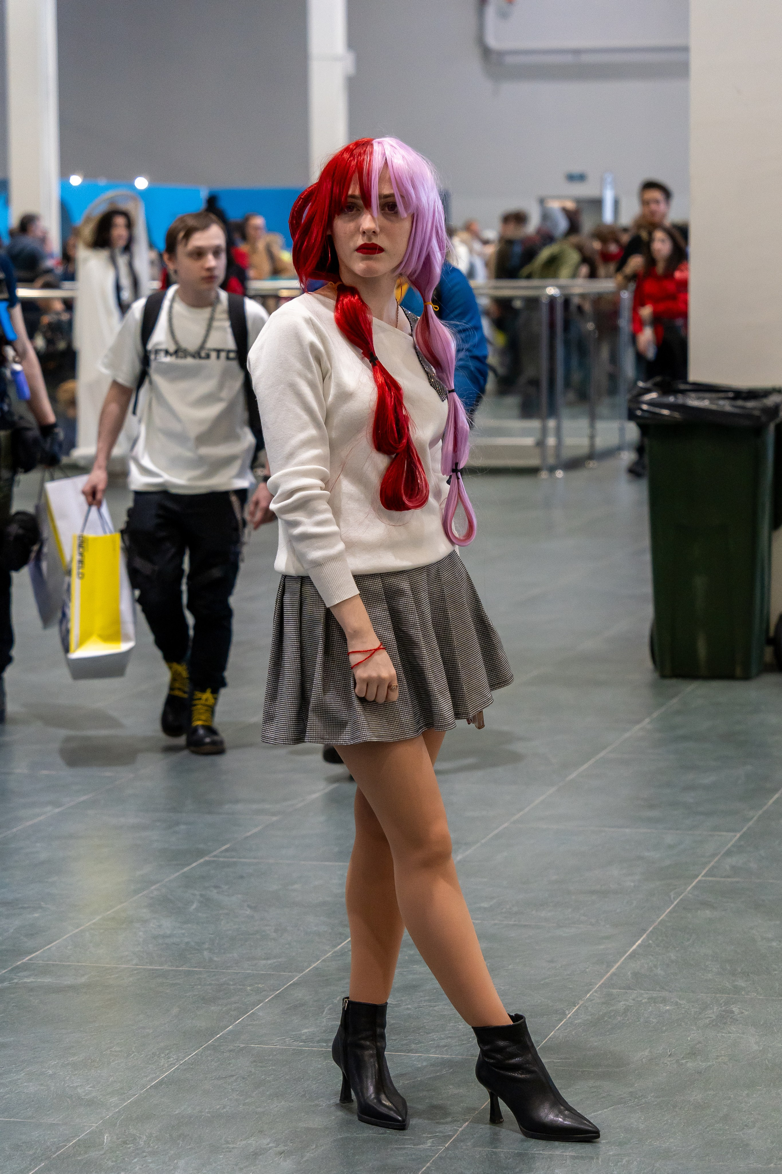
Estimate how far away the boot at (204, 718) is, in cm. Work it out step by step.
Edge pixels: (198, 690), (206, 755)
Physical size ≈ 20.2 cm
Apparent size = √((206 - 198)² + (755 - 690)²) = 65 px
Focal length ≈ 2760 px
Distance from the camera = focal length · physical size / apparent size = 2760 · 20.2 / 65 = 857.7 cm
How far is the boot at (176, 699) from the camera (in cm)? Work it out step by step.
Edge pixels: (180, 663), (173, 737)
Physical size ≈ 23.4 cm
Apparent size = √((180 - 173)² + (737 - 663)²) = 74 px
Distance from the camera = focal length · physical size / apparent size = 2760 · 23.4 / 74 = 872.8 cm
